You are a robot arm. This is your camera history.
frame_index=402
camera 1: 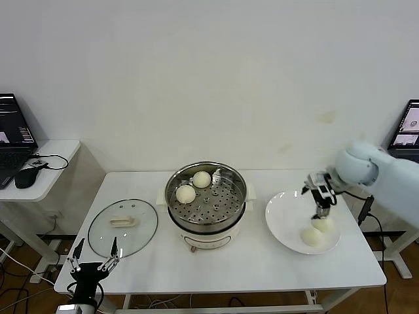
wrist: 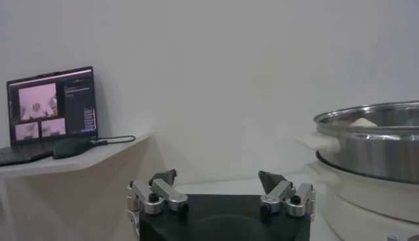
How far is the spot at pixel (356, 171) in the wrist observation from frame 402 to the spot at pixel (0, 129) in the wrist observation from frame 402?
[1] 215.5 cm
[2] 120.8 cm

[2] 120.8 cm

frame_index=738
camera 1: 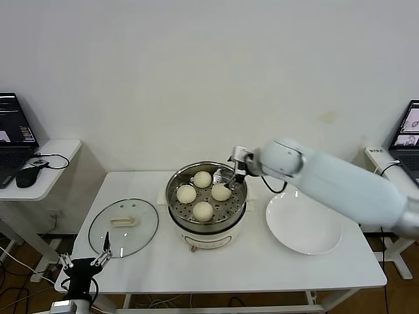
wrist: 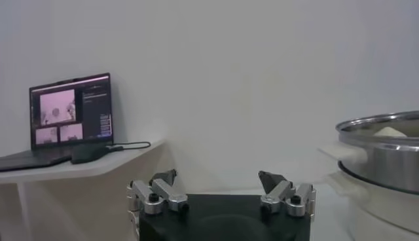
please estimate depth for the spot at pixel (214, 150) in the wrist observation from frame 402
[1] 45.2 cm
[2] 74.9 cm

[2] 74.9 cm

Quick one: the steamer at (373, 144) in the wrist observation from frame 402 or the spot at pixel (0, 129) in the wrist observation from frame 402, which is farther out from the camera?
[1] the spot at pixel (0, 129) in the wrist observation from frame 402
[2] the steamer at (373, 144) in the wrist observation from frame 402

[1] the spot at pixel (0, 129) in the wrist observation from frame 402

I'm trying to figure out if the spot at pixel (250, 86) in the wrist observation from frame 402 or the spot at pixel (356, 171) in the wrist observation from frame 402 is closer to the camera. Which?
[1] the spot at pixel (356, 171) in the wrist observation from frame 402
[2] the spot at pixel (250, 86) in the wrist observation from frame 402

[1] the spot at pixel (356, 171) in the wrist observation from frame 402

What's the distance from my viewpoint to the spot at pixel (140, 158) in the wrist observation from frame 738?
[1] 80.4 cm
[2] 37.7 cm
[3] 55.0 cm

[1] 80.4 cm

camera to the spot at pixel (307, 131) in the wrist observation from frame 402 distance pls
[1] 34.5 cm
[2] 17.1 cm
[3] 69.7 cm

[3] 69.7 cm

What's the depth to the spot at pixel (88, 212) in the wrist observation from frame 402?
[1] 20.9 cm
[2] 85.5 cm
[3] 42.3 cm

[2] 85.5 cm

